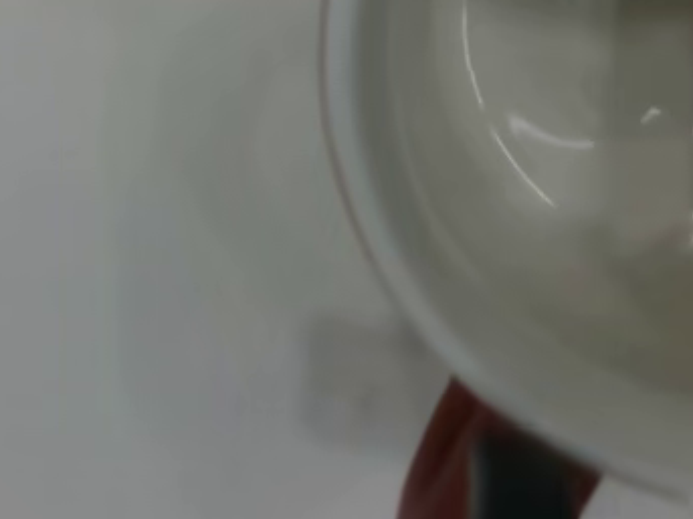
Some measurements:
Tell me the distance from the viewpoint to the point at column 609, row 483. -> About 226 mm.
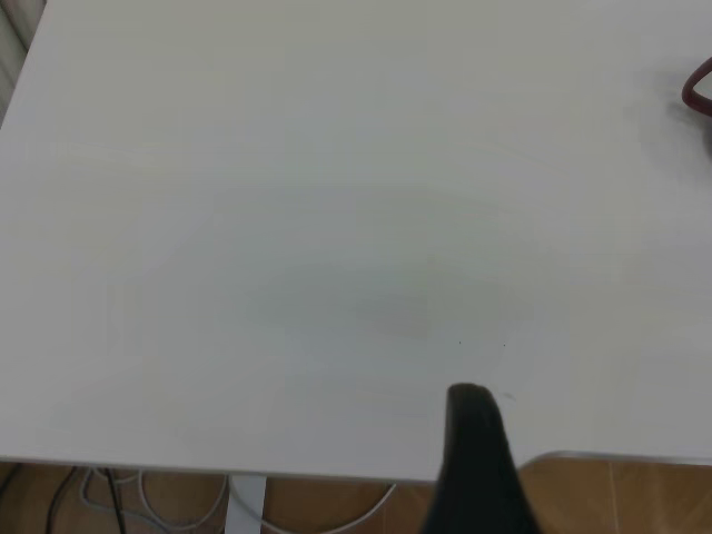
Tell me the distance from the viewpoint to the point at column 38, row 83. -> About 593 mm.
